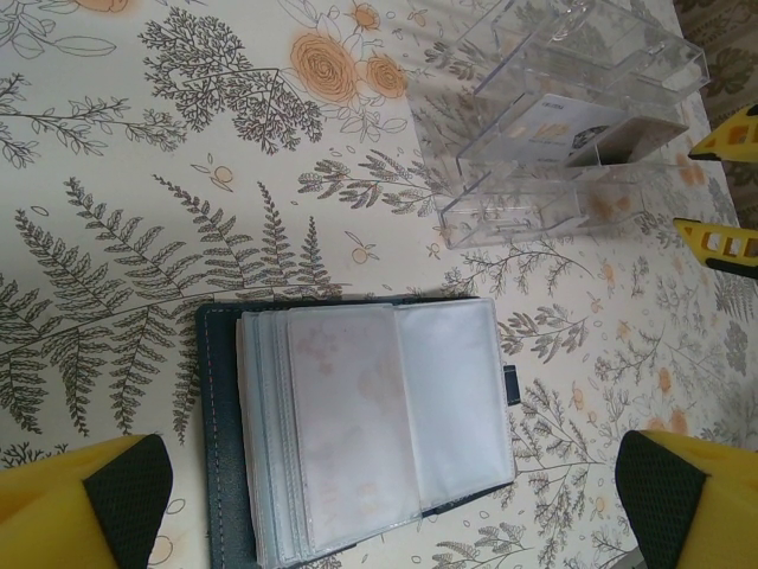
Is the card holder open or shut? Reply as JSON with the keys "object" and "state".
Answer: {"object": "card holder", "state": "open"}
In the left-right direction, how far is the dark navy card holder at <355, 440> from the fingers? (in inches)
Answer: left: 0.5 in
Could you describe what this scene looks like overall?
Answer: A card holder with clear plastic sleeves lies on a surface covered in a pattern of ferns, leaves and orange flowers. Beyond it is a clear plastic stand with a few cards in it. Yellow and black gripper parts show at the edges of the view.
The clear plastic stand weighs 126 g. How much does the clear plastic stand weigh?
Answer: 126 g
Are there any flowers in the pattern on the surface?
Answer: Yes, orange ones.
